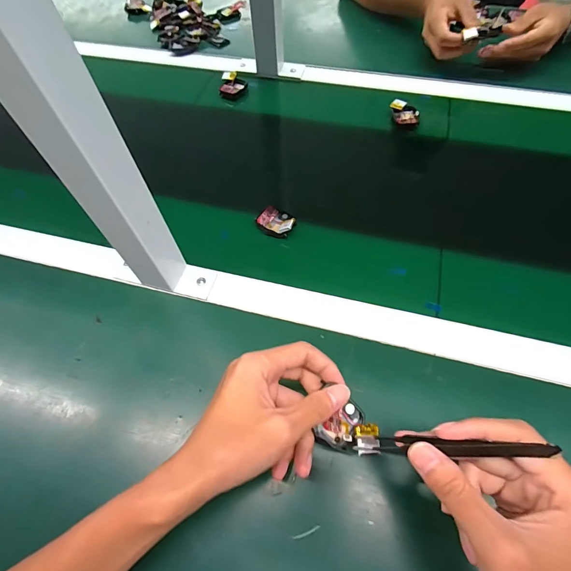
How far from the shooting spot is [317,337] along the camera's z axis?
36.2cm

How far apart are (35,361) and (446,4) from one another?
0.751 metres

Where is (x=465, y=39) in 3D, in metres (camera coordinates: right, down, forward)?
(0.275, -0.375, 0.531)

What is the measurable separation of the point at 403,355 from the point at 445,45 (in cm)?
51.0

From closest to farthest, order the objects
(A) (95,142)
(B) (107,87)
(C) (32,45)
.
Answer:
(C) (32,45), (A) (95,142), (B) (107,87)

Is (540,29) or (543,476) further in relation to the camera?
(540,29)

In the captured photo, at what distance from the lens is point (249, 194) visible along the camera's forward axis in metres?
0.779

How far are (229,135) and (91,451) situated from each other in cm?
56.4

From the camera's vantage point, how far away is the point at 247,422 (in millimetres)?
231

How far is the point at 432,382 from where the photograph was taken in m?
0.337

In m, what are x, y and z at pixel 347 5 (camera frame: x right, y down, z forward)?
(0.136, -0.614, 0.763)

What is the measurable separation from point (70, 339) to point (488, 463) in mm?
394

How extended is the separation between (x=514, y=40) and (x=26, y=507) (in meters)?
0.835

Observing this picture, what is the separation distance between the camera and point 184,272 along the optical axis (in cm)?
40.3

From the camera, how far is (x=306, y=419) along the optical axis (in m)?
0.247

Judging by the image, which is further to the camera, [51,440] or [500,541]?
[51,440]

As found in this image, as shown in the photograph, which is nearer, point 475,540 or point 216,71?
point 475,540

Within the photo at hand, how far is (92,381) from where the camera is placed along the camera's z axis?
35.1cm

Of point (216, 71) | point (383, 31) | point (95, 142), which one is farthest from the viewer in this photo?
point (383, 31)

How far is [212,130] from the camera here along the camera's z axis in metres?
0.633

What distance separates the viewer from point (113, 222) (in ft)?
0.981

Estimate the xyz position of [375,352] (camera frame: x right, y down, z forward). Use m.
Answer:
(0.091, 0.069, 0.354)

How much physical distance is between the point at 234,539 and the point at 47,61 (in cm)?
36.6
